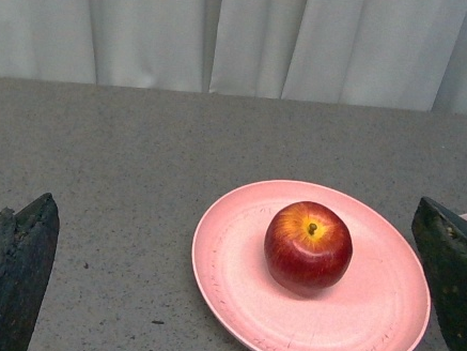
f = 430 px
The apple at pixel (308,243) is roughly 0.08 m across.
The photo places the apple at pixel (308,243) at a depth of 0.38 m.
